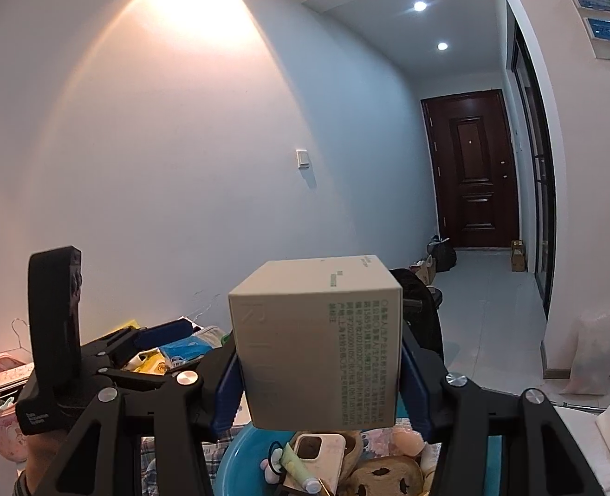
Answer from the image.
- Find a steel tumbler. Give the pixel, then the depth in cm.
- not in this picture
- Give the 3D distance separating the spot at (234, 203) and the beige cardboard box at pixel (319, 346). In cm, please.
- around 104.2 cm
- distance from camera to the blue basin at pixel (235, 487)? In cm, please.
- around 23.5 cm
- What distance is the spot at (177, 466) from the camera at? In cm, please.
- around 4.6 cm
